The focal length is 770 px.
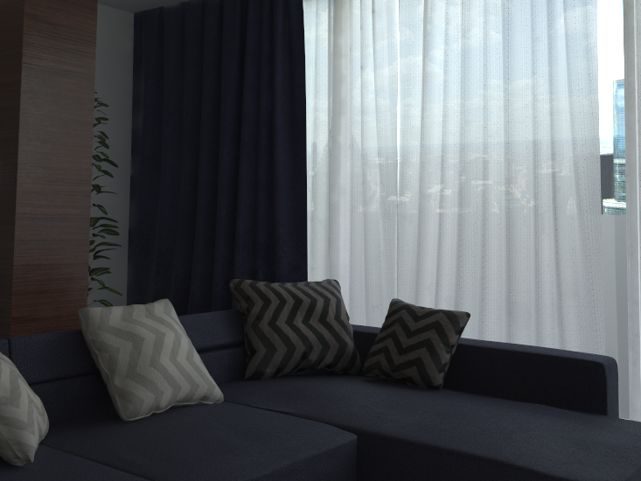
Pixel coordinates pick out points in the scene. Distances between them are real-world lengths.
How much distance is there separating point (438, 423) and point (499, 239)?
1.53 m

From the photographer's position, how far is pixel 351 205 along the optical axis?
4.60 metres

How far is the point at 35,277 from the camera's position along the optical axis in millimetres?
3828

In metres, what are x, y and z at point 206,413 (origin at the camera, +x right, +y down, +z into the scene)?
(-0.42, 0.63, 2.89)

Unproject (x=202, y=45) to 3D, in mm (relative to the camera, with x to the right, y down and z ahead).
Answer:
(-820, -1357, 5238)

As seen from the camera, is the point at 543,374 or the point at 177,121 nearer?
the point at 543,374

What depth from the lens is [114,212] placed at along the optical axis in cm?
553

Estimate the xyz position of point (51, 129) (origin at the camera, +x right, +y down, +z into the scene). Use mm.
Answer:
(-1381, -563, 3855)

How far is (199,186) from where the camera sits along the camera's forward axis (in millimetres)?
5162

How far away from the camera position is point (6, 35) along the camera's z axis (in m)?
3.77

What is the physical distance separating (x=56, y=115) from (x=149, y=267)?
1875 millimetres

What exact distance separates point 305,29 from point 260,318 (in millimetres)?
2040

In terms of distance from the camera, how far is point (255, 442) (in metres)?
2.58

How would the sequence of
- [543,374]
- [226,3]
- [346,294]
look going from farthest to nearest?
[226,3] → [346,294] → [543,374]

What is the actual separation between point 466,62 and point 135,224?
2705 millimetres

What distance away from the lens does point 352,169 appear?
4.59 m

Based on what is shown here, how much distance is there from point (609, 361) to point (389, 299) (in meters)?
1.46

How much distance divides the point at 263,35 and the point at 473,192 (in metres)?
1.73

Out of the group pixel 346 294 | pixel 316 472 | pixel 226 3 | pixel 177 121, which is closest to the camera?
pixel 316 472

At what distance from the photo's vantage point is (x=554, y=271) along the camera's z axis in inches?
155

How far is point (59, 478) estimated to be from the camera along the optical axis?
7.16 ft

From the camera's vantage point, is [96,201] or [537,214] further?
[96,201]
